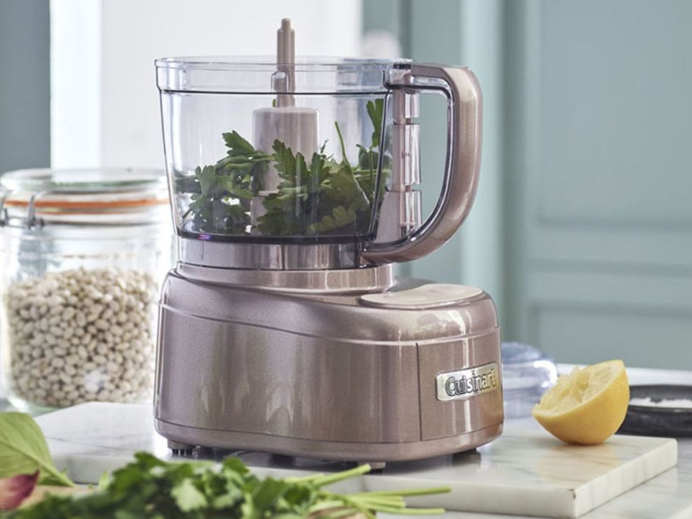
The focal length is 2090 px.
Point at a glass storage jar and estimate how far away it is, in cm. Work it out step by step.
Pixel: (79, 282)
Endpoints: (70, 404), (87, 169)
Size in pixels = sqrt((87 - 70)^2 + (404 - 169)^2) = 236 px
Real size: about 18.6 cm
Depth = focal length * real size / size in pixels = 2090 * 18.6 / 236 = 164.7 cm
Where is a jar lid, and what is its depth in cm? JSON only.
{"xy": [79, 196], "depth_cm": 165.6}
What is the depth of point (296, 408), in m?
1.275
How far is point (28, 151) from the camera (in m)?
2.108
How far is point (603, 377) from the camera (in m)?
1.362
